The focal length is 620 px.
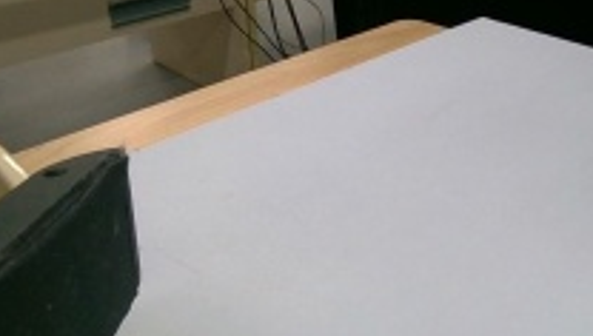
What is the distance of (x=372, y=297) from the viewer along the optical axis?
29.6 cm

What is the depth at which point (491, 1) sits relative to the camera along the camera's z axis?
1.396m

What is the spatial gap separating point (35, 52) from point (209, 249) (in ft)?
4.114

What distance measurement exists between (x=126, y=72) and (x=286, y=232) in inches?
75.05

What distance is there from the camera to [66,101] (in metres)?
1.957

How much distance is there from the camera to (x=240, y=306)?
0.977 feet

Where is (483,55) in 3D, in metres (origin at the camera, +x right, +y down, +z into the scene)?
(0.172, -0.103, 0.549)

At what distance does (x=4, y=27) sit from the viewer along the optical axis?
1.361 m

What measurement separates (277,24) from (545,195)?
1.663 meters

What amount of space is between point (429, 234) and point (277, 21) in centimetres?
168.0

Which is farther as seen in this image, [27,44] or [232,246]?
[27,44]

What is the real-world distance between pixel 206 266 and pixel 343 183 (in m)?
0.102

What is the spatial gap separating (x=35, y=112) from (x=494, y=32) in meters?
1.621

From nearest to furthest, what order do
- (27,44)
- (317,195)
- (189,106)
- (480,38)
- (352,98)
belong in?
(317,195)
(352,98)
(189,106)
(480,38)
(27,44)

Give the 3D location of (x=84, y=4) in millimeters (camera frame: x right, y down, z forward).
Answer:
(-479, -375, 1444)

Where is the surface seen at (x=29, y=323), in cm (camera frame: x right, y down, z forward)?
(-2.8, 1.7, 7.1)

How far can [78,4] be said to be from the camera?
4.707 ft

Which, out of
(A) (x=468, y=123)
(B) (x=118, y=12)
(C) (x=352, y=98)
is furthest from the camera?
(B) (x=118, y=12)

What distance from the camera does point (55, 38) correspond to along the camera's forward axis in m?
1.440

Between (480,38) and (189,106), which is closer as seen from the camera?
(189,106)

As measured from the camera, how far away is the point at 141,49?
231.8cm

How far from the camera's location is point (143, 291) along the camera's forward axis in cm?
31.2
